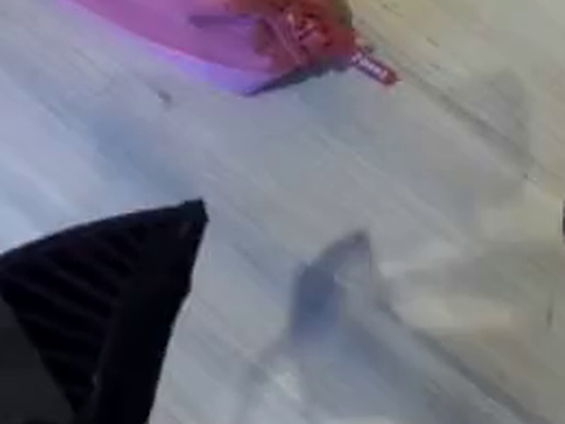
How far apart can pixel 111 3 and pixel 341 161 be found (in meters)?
0.12

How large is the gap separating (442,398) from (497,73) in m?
0.15

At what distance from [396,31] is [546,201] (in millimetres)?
103

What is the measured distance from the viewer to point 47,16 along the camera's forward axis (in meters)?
0.40

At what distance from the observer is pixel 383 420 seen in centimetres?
36.7

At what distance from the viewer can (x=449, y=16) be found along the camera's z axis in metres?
0.36

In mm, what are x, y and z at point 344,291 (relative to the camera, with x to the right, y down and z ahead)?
(29, 36, 370)

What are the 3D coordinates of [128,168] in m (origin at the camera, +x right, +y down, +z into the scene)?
(-0.072, -0.021, 0.392)

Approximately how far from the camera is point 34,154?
0.40 m

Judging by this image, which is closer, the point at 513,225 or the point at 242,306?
the point at 513,225

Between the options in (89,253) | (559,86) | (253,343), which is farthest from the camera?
(253,343)

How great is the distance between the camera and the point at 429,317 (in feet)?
1.19

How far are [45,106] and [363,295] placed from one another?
0.584ft

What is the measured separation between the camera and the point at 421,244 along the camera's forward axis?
36.2 cm

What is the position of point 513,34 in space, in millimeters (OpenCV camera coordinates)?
(105, -81, 352)

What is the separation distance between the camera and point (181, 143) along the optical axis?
38.6 centimetres

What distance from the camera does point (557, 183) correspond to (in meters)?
0.35

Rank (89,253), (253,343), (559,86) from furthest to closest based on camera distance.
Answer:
(253,343) → (559,86) → (89,253)

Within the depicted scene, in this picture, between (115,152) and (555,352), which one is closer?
(555,352)

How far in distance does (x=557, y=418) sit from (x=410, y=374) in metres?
0.07

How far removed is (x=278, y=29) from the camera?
1.051ft

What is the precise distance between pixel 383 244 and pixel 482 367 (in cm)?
7.0

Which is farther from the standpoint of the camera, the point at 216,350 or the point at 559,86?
the point at 216,350
